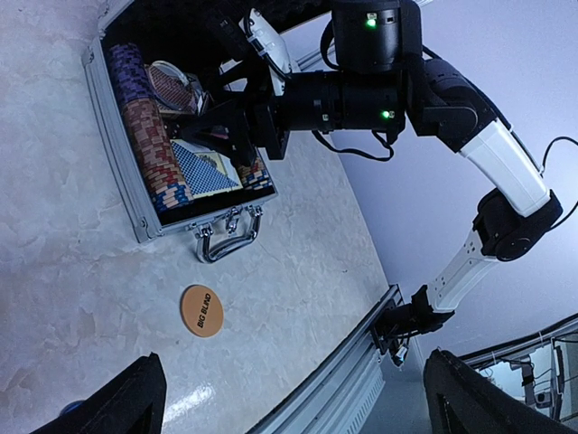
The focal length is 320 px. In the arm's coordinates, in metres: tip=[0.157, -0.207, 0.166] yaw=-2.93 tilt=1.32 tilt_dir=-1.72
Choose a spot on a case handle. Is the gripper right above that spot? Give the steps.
Case handle: pixel (208, 253)
Spot straight below the gripper: (96, 383)
Error right in the image ≈ 0.073 m
Error up in the image ≈ 0.141 m
Image right, in the arm's axes = (cos(yaw), sin(yaw)) = (cos(-2.93), sin(-2.93)) = (-0.978, -0.210)
Image up, in the arm's axes = (-sin(yaw), cos(yaw)) = (0.210, -0.978)
Move = error right × image right + error up × image up = 0.073 × (-0.978, -0.210) + 0.141 × (0.210, -0.978) = (-0.042, -0.153) m
New position = tip + move = (0.157, -0.207) + (-0.042, -0.153) = (0.115, -0.360) m
Distance to move = √((-0.042)² + (-0.153)²) = 0.159 m
Lined up (within 0.02 m)? 0.159 ≥ 0.02, so no
